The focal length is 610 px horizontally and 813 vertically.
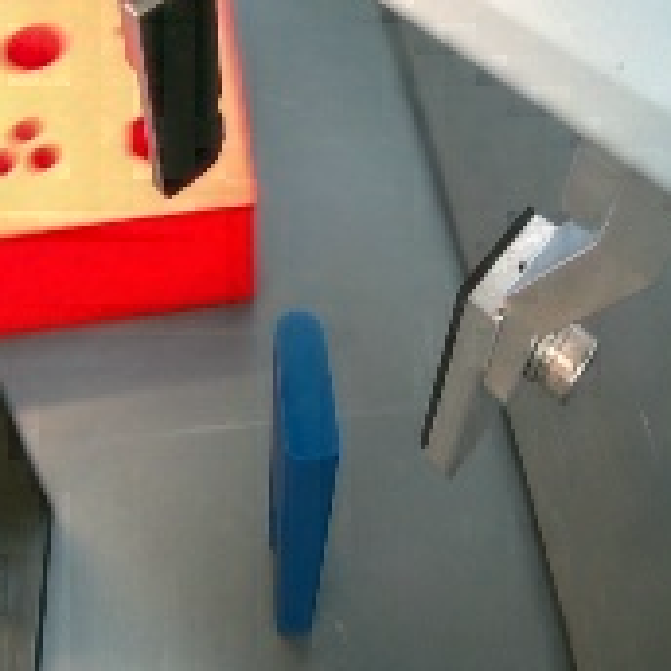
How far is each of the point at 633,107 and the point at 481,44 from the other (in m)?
0.018

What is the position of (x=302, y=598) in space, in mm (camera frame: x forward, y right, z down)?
(213, -12, 71)

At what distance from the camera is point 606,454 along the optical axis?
0.253m

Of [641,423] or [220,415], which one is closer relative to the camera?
[641,423]

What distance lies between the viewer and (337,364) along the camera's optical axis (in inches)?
12.00

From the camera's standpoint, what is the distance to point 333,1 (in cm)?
47.2

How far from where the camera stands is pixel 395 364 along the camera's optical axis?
0.308m

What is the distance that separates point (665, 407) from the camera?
0.796ft

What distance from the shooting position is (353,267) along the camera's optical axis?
1.112 feet

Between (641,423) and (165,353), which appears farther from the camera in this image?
(165,353)

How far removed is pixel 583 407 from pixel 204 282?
0.589 ft

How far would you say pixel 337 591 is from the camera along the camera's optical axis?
0.809 ft

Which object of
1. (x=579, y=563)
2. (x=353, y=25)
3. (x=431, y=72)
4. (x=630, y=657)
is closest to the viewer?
(x=630, y=657)

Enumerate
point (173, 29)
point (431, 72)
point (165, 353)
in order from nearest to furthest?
1. point (173, 29)
2. point (165, 353)
3. point (431, 72)

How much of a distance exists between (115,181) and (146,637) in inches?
6.12

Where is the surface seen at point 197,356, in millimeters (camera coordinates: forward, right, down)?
(298, -69, 8)

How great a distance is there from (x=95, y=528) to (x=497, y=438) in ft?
0.607

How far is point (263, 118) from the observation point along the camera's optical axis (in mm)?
397

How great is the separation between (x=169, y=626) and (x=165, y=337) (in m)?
0.113

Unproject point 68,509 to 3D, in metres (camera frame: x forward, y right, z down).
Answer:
(0.251, -0.116, 0.056)

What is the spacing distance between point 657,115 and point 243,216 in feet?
0.756

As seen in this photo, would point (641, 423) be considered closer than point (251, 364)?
Yes

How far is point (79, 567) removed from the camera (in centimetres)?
23.9
